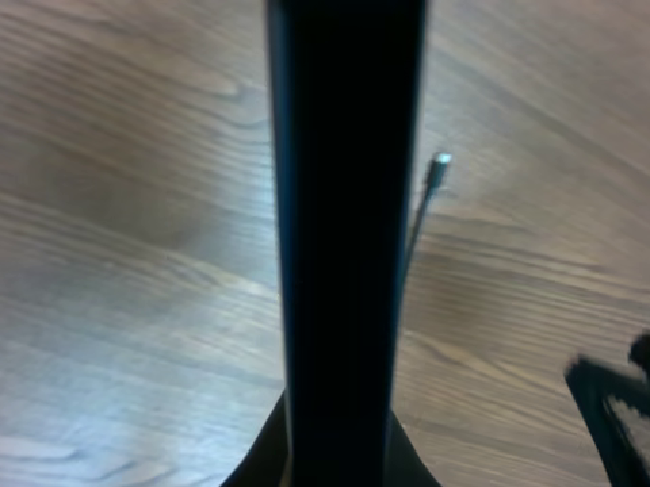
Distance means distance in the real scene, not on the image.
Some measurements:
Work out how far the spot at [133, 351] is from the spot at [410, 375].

22.1 centimeters

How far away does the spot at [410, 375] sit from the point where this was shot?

37.6 centimeters

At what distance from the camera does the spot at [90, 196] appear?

28.9 centimeters

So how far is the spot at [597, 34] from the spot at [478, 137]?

13.6 centimeters

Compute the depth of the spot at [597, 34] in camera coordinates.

35.3 centimeters

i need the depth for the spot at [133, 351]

31.5 centimeters

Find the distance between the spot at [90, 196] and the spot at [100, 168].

2.0 centimeters

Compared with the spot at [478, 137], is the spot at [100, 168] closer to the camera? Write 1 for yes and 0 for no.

1

